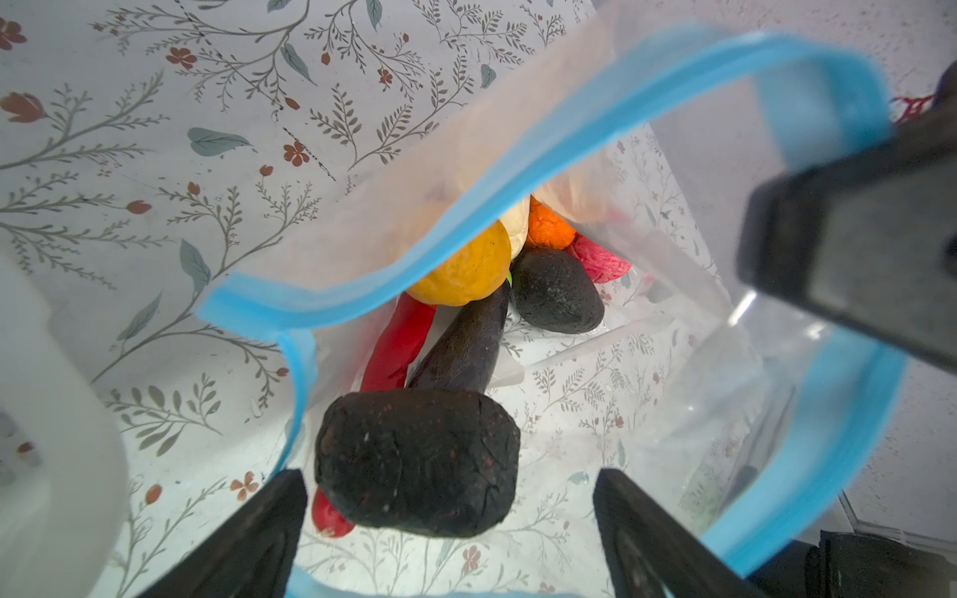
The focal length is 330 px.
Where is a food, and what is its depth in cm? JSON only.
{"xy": [556, 295], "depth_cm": 24.4}
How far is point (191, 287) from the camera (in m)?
0.19
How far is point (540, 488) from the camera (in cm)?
27.0
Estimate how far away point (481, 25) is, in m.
0.36
